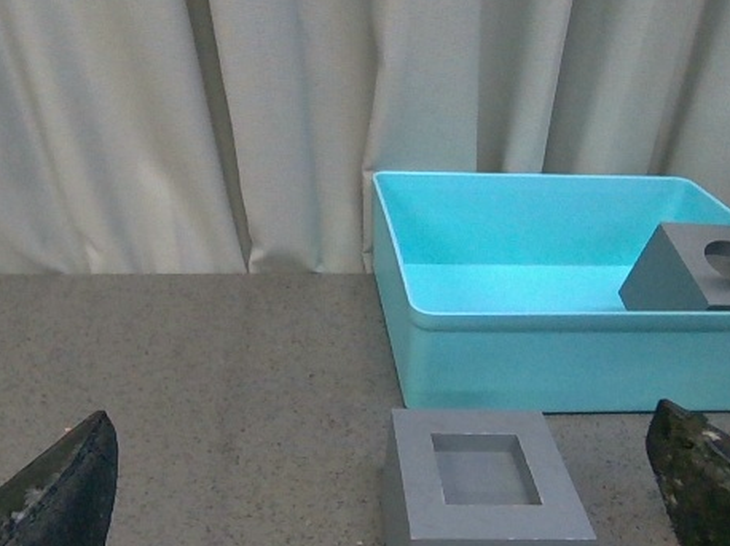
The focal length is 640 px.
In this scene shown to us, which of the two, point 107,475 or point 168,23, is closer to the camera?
point 107,475

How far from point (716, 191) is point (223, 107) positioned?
484 mm

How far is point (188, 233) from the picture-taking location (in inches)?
24.33

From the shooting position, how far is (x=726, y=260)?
1.700ft

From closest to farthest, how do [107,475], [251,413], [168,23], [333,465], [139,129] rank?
[107,475], [333,465], [251,413], [168,23], [139,129]

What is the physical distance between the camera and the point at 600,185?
0.65 metres

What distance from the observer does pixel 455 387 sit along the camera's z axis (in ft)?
1.52

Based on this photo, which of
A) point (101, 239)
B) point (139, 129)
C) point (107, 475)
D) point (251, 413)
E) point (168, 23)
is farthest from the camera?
point (101, 239)

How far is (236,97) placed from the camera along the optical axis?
0.54 m

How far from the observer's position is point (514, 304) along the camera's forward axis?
62.5cm

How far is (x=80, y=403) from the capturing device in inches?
18.36

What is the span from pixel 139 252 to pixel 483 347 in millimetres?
367

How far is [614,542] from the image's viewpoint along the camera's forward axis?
1.305ft

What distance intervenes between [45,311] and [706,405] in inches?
22.24

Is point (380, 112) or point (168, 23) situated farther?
point (380, 112)

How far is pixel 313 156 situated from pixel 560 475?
373 millimetres

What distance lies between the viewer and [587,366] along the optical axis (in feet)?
1.53

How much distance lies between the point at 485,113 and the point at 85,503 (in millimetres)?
586

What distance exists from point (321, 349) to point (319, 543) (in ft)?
0.64

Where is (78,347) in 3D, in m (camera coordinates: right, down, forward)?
(-0.245, 0.064, 0.524)

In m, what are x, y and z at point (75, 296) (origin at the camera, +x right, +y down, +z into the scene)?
(-0.278, 0.023, 0.591)

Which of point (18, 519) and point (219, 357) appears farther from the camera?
point (219, 357)

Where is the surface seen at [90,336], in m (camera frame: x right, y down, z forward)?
(-0.241, 0.056, 0.538)
